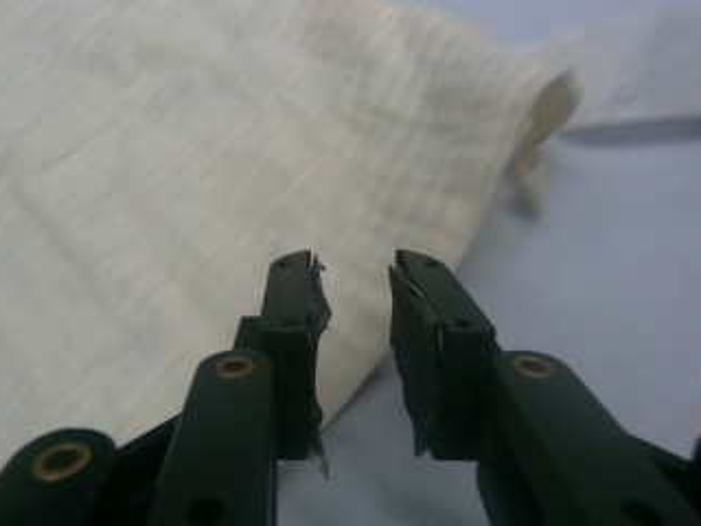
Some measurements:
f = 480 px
**Question:** Is the spot at (18,237) at less than 69 mm from the camera?
**Answer:** No.

**Question:** Find the distance between the spot at (141,147) and the spot at (640,242).
**Answer:** 161 mm.

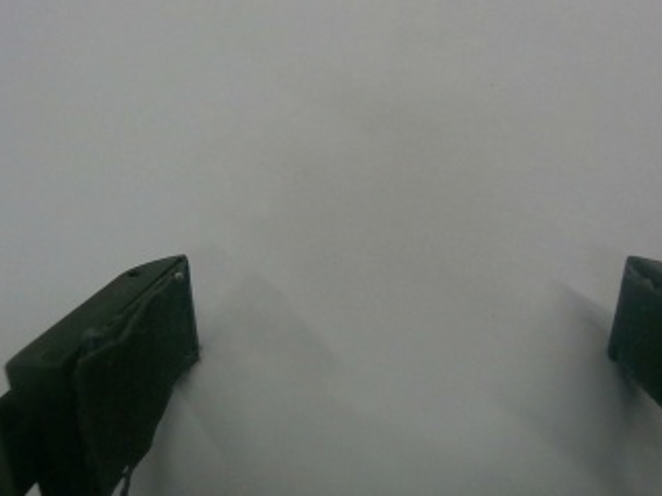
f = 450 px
**Question:** Is the spot at (427,234) at less than 60 mm from the camera?
**Answer:** No.

**Question:** Find the distance between the spot at (600,385) and the spot at (427,234).
**Answer:** 50 mm.

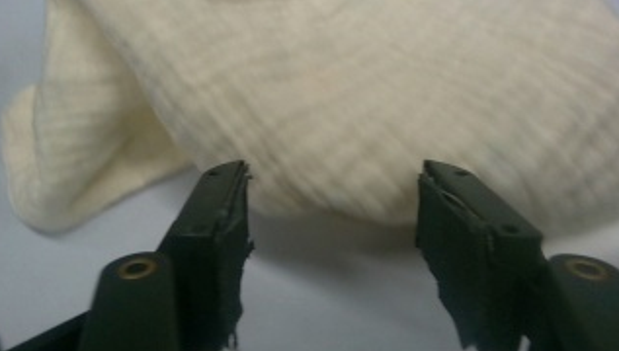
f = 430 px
**Question:** Is the spot at (309,348) at less than 300 mm from the camera?
**Answer:** Yes.

**Question:** Find the distance between the spot at (248,309) and the spot at (481,213).
**Answer:** 94 mm.

